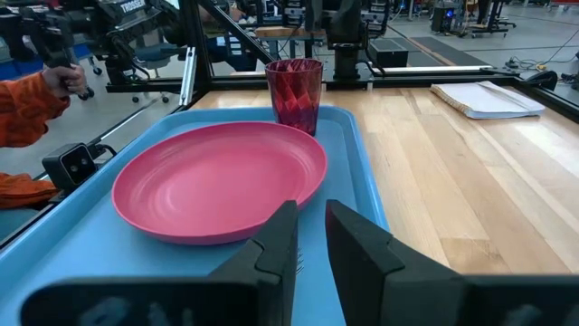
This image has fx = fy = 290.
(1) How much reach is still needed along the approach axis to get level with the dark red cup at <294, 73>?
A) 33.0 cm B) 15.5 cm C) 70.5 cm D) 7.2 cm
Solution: A
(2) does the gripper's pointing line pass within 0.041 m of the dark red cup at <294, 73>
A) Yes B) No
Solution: A
